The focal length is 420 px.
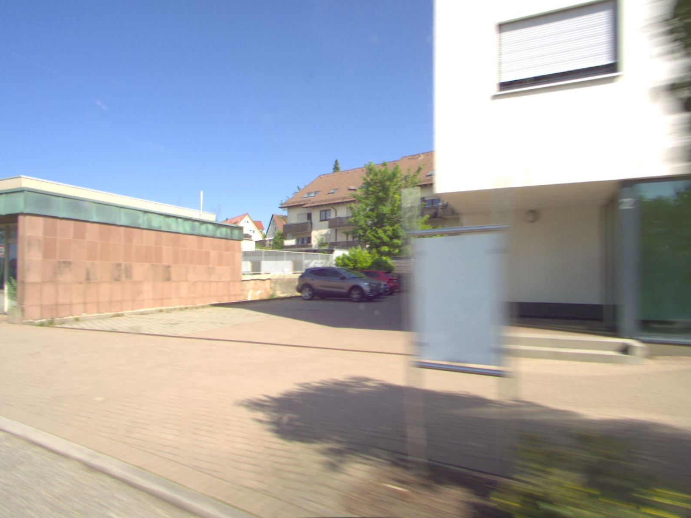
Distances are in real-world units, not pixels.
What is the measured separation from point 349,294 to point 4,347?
44.4 ft

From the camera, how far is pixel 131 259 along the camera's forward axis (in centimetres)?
1427

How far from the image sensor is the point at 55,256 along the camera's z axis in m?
12.1

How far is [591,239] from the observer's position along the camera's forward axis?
9.36 m

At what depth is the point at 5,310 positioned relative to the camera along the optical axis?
13618 millimetres

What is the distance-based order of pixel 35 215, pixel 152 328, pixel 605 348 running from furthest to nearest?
pixel 35 215
pixel 152 328
pixel 605 348

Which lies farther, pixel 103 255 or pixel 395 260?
pixel 395 260

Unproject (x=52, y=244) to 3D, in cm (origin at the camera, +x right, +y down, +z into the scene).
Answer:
(-825, -39, 1198)

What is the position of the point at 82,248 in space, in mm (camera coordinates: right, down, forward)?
(-7898, -289, 12769)

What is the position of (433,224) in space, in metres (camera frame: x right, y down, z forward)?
(8.40, -3.16, 40.34)

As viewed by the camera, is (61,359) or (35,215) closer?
(61,359)

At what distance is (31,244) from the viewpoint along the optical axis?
11.5 m

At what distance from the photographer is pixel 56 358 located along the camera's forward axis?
7003 mm

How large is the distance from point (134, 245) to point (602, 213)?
13.8 m

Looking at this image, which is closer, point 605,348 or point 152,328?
point 605,348

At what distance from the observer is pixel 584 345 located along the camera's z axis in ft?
21.6

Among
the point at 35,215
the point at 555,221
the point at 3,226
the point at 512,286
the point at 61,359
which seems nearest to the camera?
the point at 512,286

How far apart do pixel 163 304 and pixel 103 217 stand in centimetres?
365

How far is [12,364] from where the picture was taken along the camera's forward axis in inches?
260

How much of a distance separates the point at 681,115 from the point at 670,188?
17.5 feet

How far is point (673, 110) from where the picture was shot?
234 cm

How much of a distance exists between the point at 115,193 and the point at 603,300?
35.5m

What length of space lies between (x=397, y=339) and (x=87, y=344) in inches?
241
